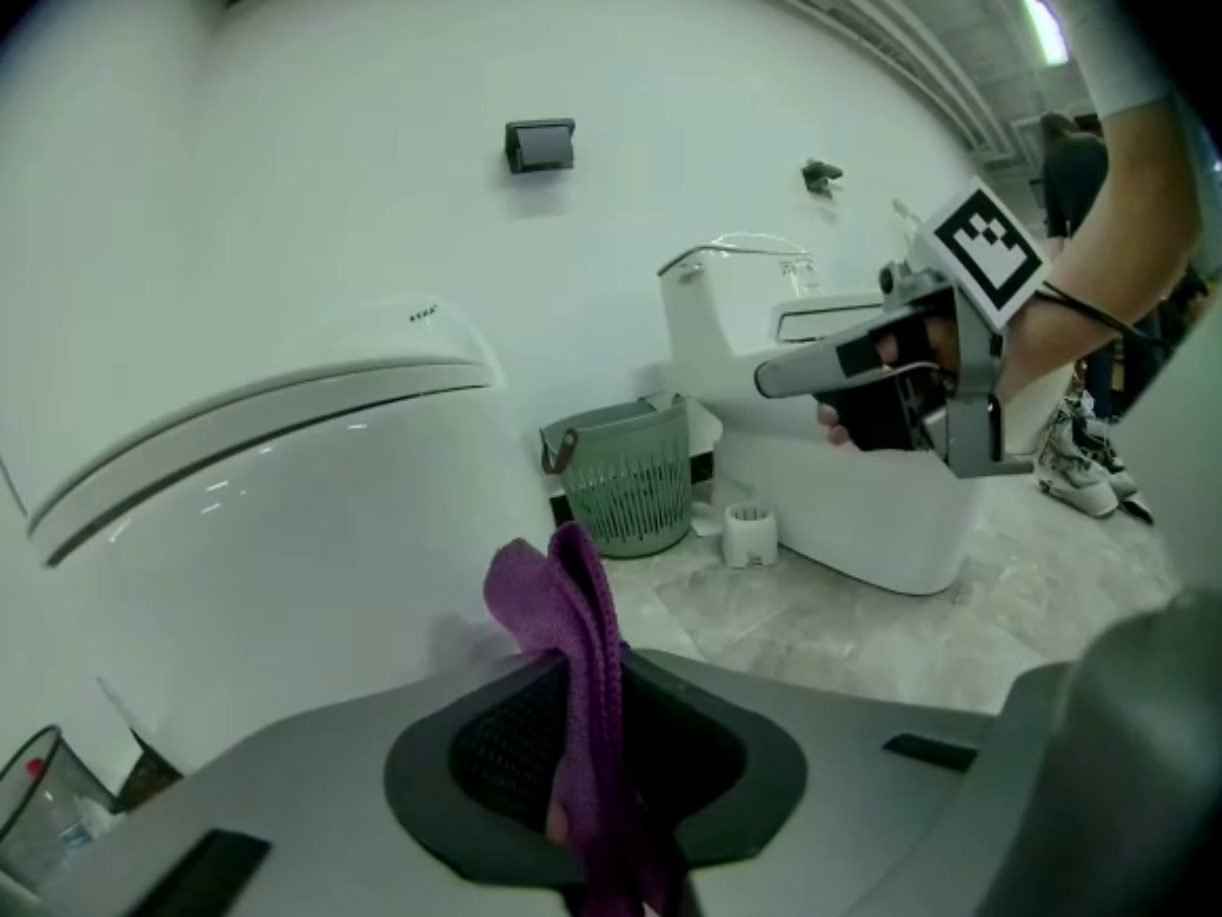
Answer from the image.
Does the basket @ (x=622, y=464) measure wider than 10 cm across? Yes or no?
yes
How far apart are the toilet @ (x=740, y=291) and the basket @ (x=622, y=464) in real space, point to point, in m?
0.437 m
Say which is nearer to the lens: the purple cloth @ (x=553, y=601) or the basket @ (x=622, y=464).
The purple cloth, by the look of it.
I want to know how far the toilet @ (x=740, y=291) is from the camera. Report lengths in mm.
It's 545 mm away.
